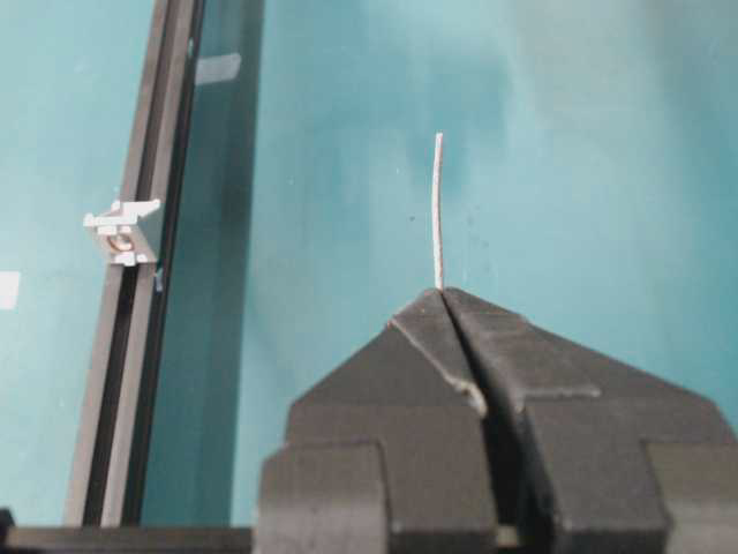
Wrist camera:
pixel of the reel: Can't see any reel.
the spot at pixel (408, 463) depth estimate (inches): 3.0
the spot at pixel (155, 279) camera depth (inches): 11.3
can see the rail: Y.
